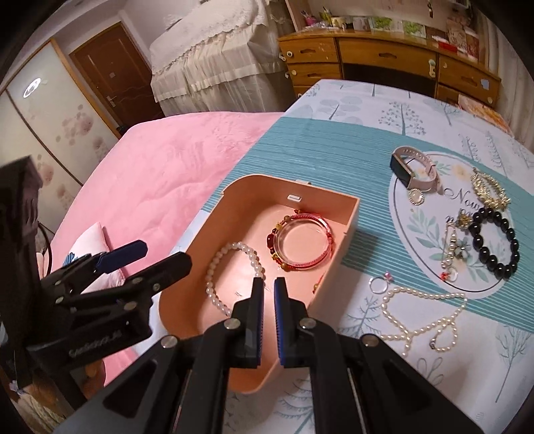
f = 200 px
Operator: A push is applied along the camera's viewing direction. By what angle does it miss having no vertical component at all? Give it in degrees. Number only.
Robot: 51
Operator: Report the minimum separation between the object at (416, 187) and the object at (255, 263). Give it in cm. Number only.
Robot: 18
